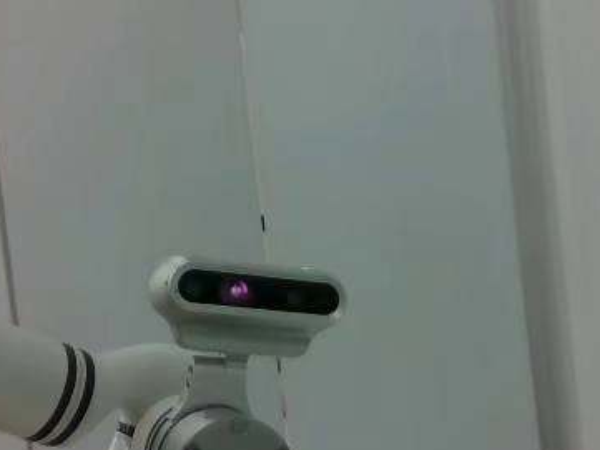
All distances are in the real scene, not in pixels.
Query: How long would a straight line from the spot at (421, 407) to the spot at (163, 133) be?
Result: 0.55 metres
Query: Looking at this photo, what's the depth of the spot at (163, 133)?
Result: 1.50 metres
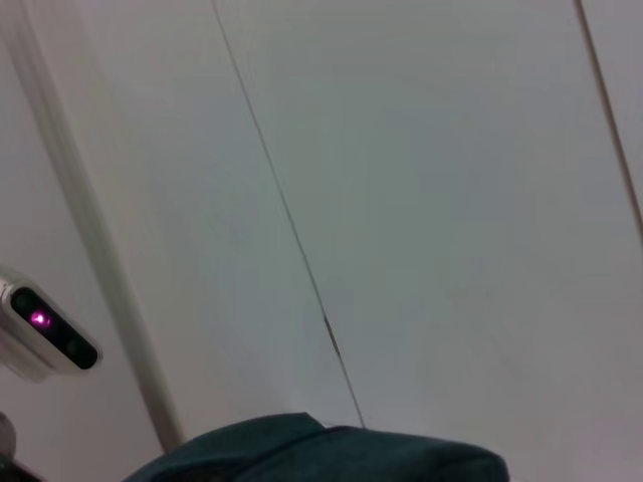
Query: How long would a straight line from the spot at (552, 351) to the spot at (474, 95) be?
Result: 0.18 metres
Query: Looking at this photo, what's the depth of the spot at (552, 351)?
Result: 0.42 metres
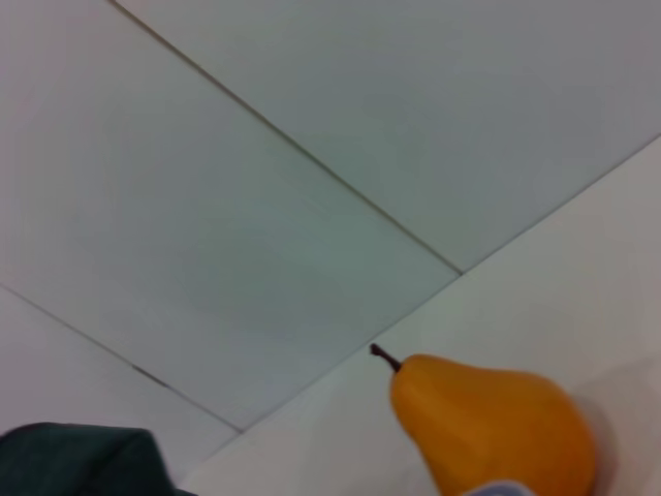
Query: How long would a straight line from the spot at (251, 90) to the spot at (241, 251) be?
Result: 0.15 metres
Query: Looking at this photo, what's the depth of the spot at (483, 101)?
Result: 0.40 metres
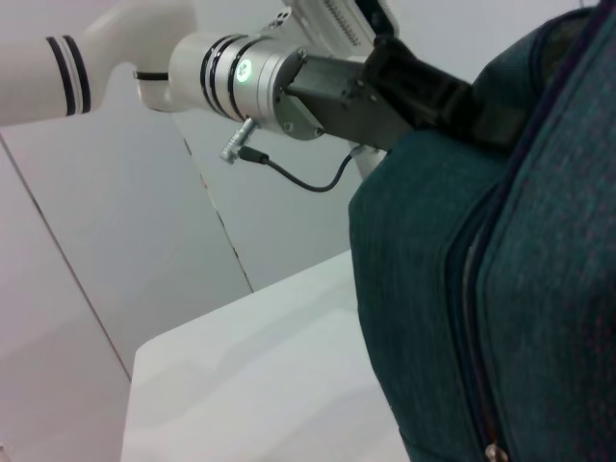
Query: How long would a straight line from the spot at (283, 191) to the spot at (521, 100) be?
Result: 1.18 metres
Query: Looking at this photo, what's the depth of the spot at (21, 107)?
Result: 0.38 metres
